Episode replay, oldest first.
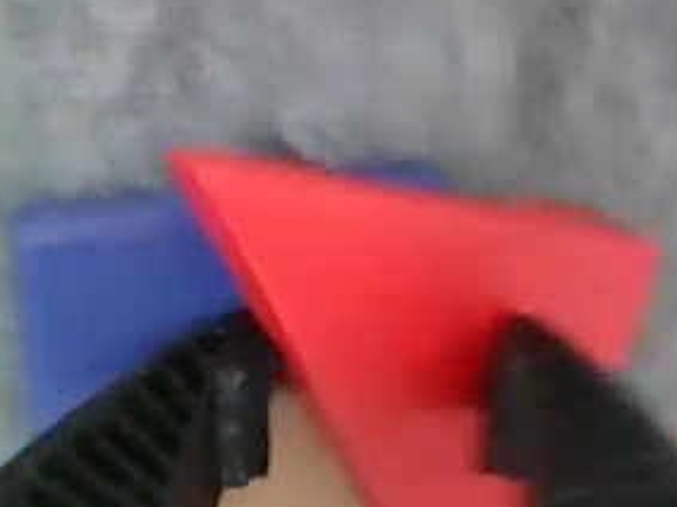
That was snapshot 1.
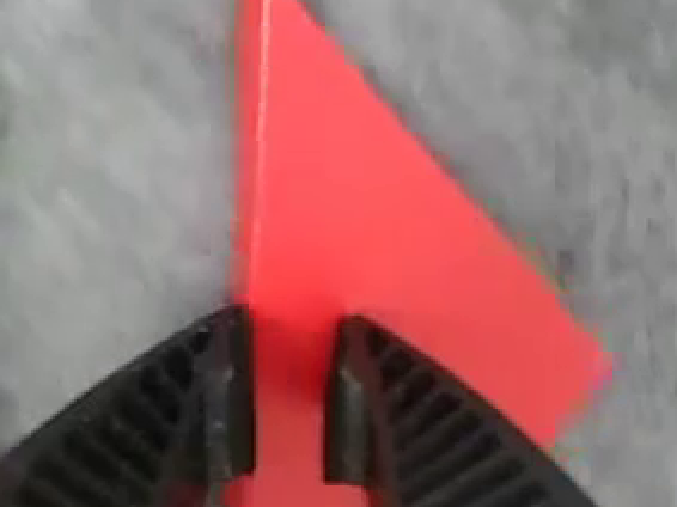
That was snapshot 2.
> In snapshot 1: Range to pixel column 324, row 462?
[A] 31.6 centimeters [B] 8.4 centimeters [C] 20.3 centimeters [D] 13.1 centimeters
D
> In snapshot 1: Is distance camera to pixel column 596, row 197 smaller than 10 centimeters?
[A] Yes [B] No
B
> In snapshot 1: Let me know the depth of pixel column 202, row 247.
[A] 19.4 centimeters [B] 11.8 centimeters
B
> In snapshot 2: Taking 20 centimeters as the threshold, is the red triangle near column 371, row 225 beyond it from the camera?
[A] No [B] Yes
A
